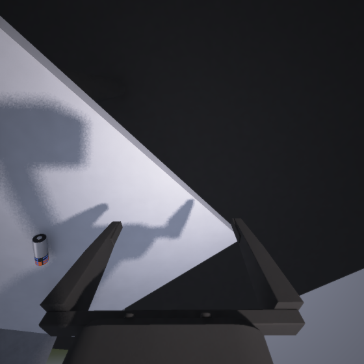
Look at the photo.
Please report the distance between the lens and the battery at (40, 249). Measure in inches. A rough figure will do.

It's 10 in away.

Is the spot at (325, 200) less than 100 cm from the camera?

no

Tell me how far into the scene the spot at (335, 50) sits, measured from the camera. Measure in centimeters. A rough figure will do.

Approximately 96 cm.

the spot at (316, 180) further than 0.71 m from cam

yes

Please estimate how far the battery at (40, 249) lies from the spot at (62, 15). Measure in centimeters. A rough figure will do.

Best guess: 111 cm.

